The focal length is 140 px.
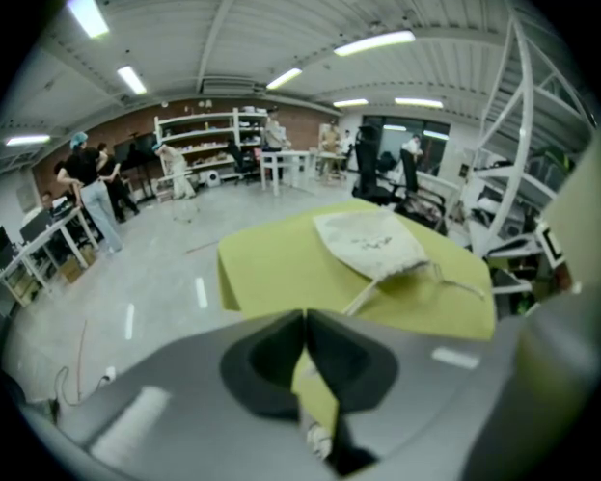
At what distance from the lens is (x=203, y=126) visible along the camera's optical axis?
2.838m

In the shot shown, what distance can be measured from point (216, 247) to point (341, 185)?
334.1 cm

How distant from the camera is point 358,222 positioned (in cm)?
40.3

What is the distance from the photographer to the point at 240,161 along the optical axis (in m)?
3.013

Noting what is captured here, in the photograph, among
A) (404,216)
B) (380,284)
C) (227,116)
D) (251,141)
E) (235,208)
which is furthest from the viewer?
(251,141)

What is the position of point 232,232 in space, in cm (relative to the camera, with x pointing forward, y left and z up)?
(159.2, 79.2, 8.9)

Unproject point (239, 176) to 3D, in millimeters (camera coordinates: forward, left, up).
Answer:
(3931, 1804, 1889)

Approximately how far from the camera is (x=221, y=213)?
2033 mm

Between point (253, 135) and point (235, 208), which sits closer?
point (235, 208)

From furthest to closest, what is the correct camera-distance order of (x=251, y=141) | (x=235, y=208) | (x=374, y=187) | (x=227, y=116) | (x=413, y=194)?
(x=251, y=141)
(x=227, y=116)
(x=235, y=208)
(x=374, y=187)
(x=413, y=194)

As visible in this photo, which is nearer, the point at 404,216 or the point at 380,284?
the point at 380,284

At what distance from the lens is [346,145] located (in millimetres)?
3829

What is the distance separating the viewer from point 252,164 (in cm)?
328.8

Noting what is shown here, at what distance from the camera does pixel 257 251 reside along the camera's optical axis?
12.74 inches

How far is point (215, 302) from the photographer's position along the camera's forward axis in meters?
0.878

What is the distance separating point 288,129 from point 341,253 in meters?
5.770

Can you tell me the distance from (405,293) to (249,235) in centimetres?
37.5

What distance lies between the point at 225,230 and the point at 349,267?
1.686m

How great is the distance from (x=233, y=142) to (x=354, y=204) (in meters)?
3.542

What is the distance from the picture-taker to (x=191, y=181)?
9.378 ft

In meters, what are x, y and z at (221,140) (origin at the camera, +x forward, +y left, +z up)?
(3.284, 2.207, 2.792)

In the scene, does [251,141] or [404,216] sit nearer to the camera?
[404,216]

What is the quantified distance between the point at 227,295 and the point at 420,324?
1.524 ft
